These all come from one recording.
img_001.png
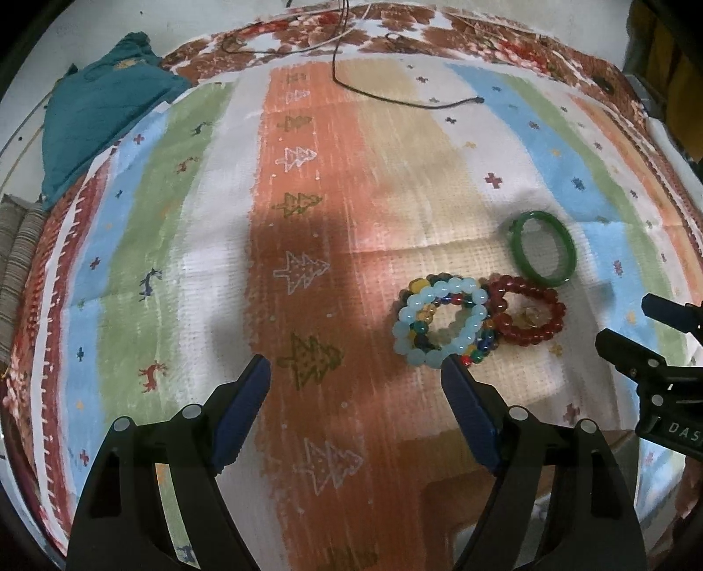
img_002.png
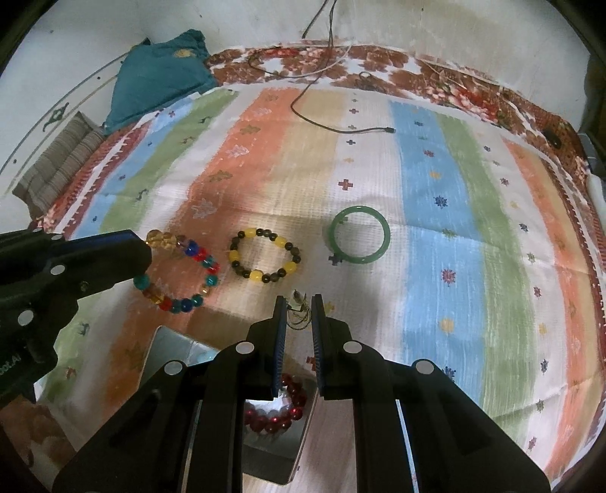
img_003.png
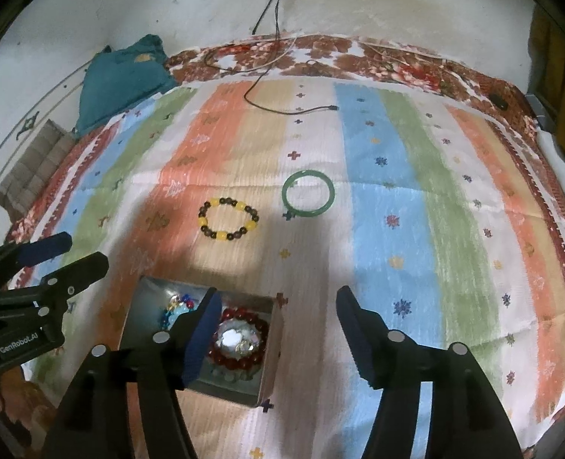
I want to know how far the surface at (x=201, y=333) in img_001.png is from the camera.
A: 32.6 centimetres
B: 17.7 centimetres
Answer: B
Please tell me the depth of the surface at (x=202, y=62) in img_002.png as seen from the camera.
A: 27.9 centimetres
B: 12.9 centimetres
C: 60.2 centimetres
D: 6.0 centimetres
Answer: C
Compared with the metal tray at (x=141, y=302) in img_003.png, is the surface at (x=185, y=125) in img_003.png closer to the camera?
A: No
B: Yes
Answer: A
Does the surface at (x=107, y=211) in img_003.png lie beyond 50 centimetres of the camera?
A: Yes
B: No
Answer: B
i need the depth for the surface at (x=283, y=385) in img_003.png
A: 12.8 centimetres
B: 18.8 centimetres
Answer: B
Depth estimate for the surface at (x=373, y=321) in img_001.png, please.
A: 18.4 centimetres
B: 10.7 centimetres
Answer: A
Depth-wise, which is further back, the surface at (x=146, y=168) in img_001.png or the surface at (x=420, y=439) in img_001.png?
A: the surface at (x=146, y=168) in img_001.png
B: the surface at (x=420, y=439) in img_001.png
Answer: A
